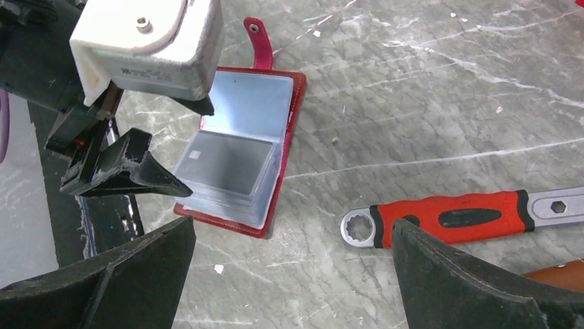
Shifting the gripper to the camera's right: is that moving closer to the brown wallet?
yes
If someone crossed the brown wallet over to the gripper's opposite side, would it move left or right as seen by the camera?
left
